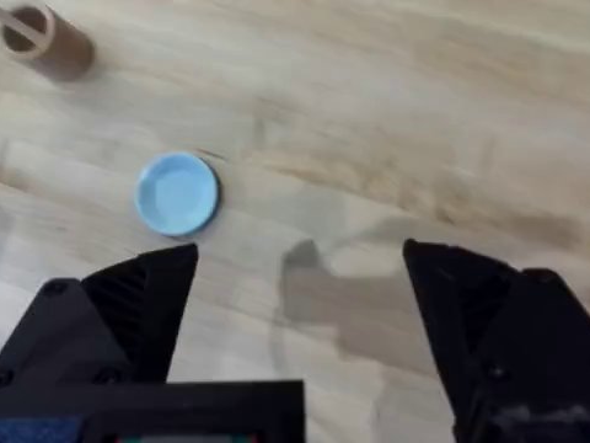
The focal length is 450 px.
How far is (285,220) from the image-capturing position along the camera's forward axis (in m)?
0.419

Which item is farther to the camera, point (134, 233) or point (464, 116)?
point (134, 233)

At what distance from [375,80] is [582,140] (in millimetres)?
188

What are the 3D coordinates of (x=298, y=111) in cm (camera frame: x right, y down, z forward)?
(0.3, -10.5, 42.5)

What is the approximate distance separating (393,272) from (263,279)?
0.119 meters

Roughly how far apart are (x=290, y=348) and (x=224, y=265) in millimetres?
98

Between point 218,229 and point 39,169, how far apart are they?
0.198 m

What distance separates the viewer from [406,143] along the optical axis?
410mm

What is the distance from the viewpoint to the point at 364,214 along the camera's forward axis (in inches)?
16.14

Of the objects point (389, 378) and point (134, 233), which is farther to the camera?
point (134, 233)

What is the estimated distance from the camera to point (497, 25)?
40.7 centimetres

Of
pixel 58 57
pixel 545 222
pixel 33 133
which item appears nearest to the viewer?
pixel 545 222

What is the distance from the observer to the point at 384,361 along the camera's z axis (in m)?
0.399

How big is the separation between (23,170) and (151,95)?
153mm

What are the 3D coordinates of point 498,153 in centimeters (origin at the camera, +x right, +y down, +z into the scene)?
(18.1, -6.1, 39.8)

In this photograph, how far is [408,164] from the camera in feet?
1.338

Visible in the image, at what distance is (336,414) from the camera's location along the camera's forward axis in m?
0.402

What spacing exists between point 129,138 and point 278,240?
0.181 meters

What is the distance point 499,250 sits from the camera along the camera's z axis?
1.288 ft

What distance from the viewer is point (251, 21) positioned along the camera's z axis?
438 mm

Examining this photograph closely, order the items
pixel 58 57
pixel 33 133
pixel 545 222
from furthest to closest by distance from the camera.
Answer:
pixel 33 133 > pixel 58 57 > pixel 545 222

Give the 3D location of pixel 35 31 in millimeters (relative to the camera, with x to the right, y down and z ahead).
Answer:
(-236, -173, 406)
